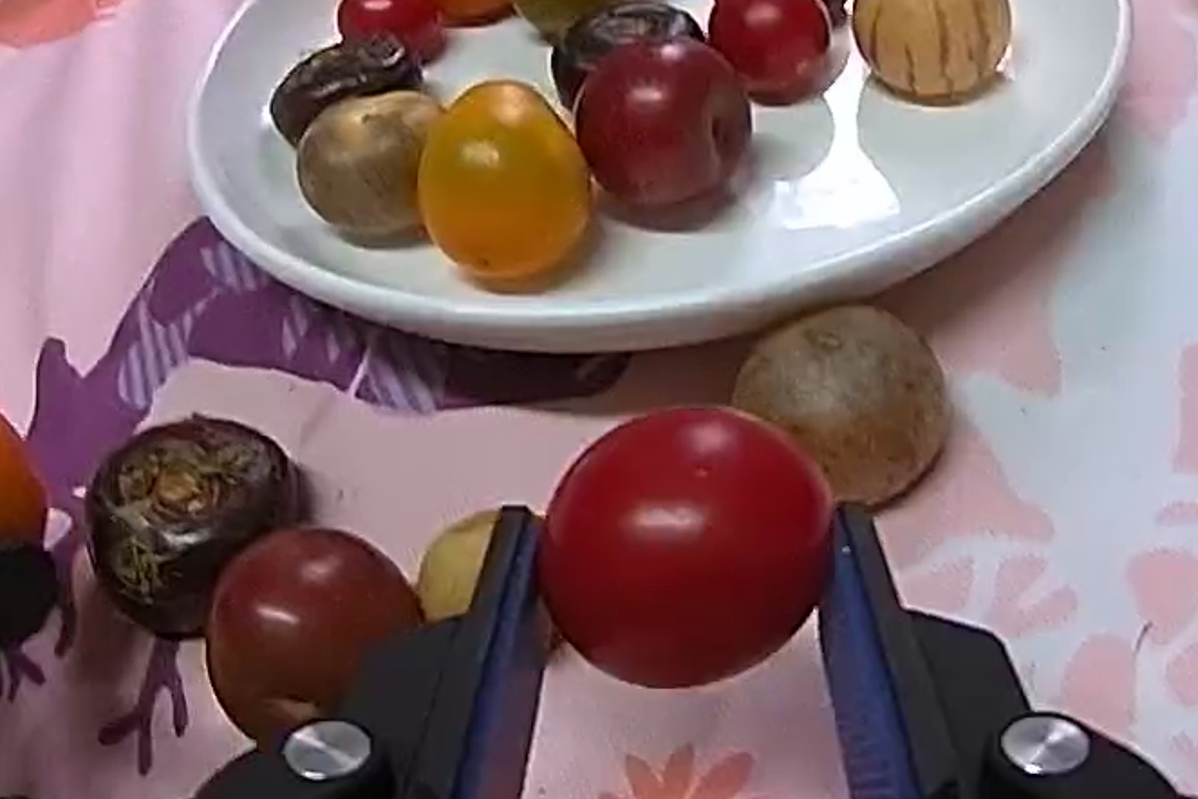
- Which side of centre would the white plate near [861, 190] appear on in a copy of this photo wrongly mirrored left-to-right twice, right or left?
- Right
- In a vertically flipped version of this photo, is the white plate near [861, 190] on the left or right?
- Right
